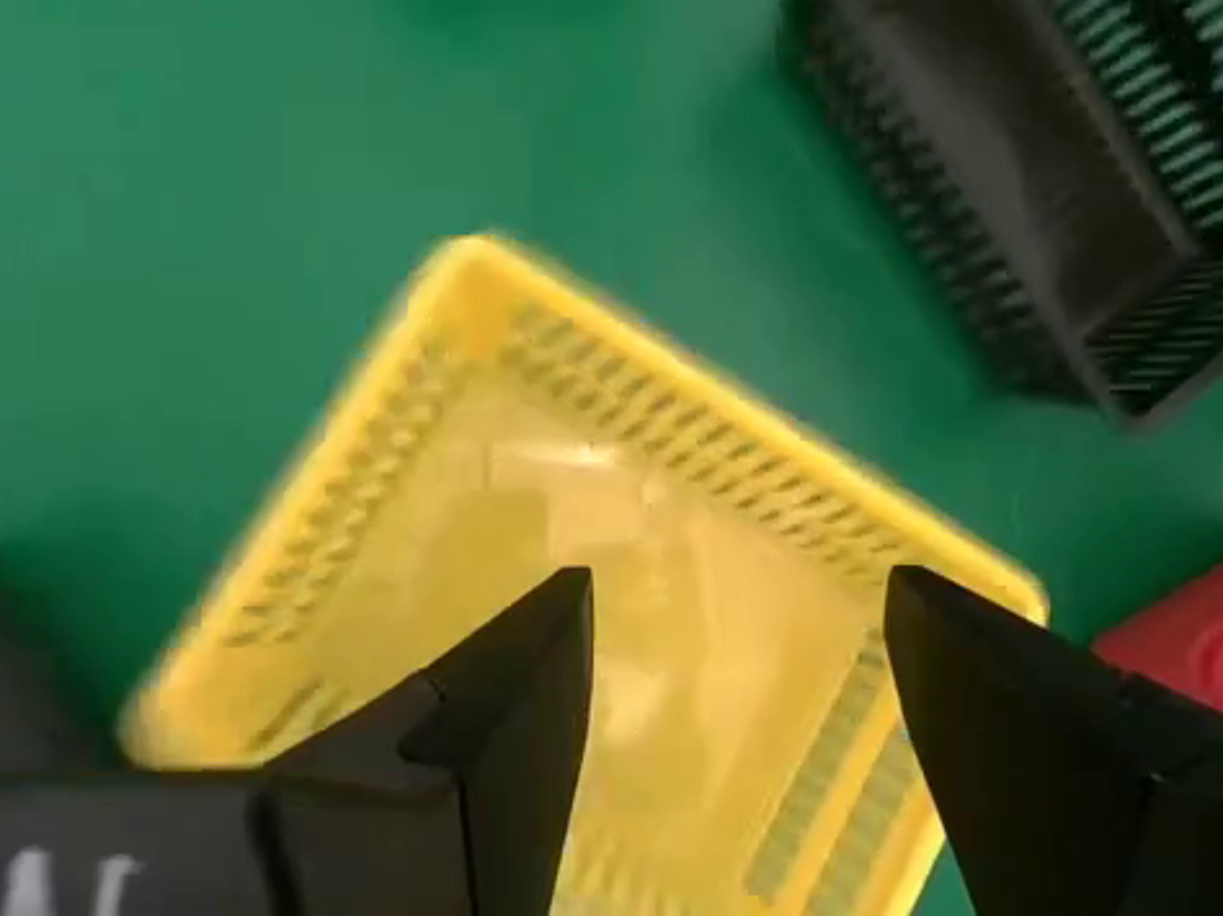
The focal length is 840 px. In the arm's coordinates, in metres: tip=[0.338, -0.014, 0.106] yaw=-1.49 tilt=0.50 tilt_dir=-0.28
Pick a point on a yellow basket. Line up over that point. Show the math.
Yellow basket: pixel (669, 607)
Where the gripper would land: (624, 571)
Offset right in the image ≈ 0.011 m
Offset up in the image ≈ -0.009 m
Image right, in the arm's axes = (cos(yaw), sin(yaw)) = (cos(-1.49), sin(-1.49)) = (0.081, -0.997)
Image up, in the arm's axes = (-sin(yaw), cos(yaw)) = (0.997, 0.081)
Move = offset right × image right + offset up × image up = 0.011 × (0.081, -0.997) + (-0.009) × (0.997, 0.081) = (-0.008, -0.012) m
Goal = tip + move = (0.338, -0.014) + (-0.008, -0.012) = (0.330, -0.026) m
Distance to move = √((-0.008)² + (-0.012)²) = 0.014 m
Lined up before the move (within 0.02 m)? 0.014 < 0.02, so yes
